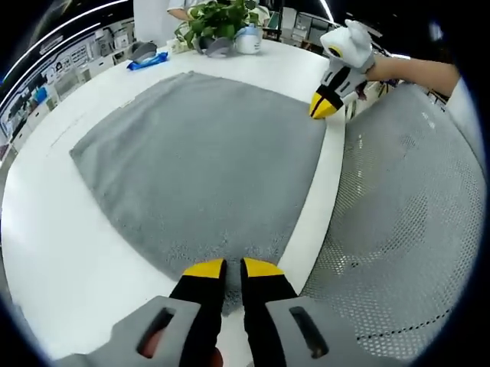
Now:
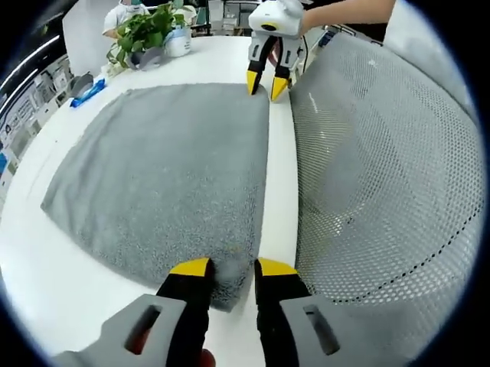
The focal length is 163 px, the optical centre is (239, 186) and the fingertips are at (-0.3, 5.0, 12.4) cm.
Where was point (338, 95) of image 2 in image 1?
[389, 142]
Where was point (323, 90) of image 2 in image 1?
[376, 132]
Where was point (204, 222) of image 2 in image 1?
[234, 227]
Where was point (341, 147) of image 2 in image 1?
[375, 192]
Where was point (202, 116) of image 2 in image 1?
[259, 122]
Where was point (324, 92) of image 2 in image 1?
[376, 135]
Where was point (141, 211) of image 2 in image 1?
[173, 194]
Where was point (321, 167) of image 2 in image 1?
[349, 204]
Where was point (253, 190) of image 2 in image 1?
[289, 212]
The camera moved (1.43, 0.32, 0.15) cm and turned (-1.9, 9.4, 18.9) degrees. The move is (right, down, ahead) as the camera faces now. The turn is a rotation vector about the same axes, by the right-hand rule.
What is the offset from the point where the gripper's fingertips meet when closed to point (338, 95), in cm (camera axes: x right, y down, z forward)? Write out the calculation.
Match in image 1: (389, 142)
Lens distortion: too large to triangulate
Estimated depth ~ 15.7 cm
Right of the camera ~ 12.9 cm
Down from the camera ~ -11.7 cm
Offset = (right, down, depth) - fingertips = (12.9, -11.7, 15.7) - (-0.3, 5.0, 12.4) = (13.2, -16.7, 3.3) cm
Between the fingers? no
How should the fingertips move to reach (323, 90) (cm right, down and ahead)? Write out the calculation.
Match in image 1: (376, 132)
Lens distortion: too large to triangulate
Estimated depth ~ 18.9 cm
Right of the camera ~ 12.6 cm
Down from the camera ~ -14.4 cm
Offset = (right, down, depth) - fingertips = (12.6, -14.4, 18.9) - (-0.3, 5.0, 12.4) = (12.9, -19.4, 6.5) cm
Between the fingers? no
